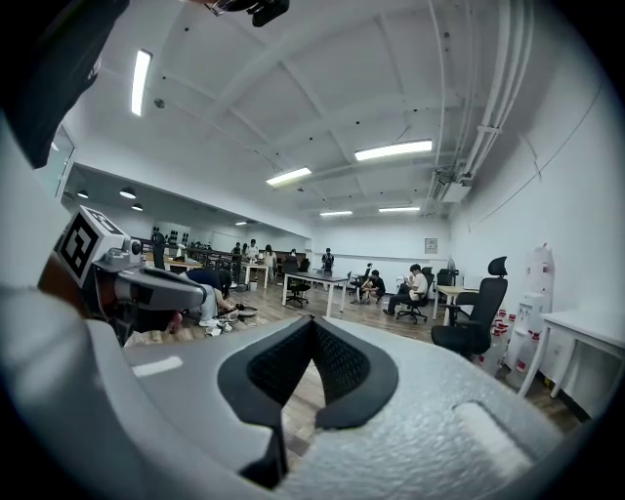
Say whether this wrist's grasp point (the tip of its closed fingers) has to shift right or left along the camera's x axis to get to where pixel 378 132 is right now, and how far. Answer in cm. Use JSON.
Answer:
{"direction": "right", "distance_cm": 130.6}

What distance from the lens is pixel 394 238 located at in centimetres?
515.2

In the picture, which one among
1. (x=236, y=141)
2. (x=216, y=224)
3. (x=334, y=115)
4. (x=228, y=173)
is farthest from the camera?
(x=216, y=224)

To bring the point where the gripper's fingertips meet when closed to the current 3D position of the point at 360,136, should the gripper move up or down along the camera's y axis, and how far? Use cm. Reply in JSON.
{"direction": "up", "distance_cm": 230.0}

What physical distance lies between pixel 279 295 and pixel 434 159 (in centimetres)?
505.7

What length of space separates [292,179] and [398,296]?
162.10 inches

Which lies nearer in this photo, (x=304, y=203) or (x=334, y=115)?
(x=334, y=115)

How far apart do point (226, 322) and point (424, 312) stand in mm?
4280

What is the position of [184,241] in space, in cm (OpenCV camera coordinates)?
(-494.7, -19.7, 467.0)

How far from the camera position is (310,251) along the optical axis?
6554 millimetres

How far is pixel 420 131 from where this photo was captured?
1.961 metres

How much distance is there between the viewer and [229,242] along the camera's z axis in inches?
212.55

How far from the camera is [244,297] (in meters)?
3.343

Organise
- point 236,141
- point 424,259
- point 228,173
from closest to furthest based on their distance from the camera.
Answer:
point 236,141, point 228,173, point 424,259

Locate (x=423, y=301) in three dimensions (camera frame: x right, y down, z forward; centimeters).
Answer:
(226.1, 110.8, 248.8)

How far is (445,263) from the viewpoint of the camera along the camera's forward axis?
13.258 ft

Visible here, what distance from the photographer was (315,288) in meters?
5.635

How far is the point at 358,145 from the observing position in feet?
9.113

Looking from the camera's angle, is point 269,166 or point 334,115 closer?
point 334,115

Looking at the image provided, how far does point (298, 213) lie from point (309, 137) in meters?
3.398

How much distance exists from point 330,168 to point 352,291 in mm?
4320

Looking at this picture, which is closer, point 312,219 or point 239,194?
point 239,194

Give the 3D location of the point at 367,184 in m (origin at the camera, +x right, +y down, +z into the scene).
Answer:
(1.632, -1.842, 3.996)

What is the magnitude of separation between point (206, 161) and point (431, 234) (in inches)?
288.75

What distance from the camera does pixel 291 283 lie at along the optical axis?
3.389 meters

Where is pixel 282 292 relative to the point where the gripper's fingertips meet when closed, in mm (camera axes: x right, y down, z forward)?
(-895, 1355, 4284)

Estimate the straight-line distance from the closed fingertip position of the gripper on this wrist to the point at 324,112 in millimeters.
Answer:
3167
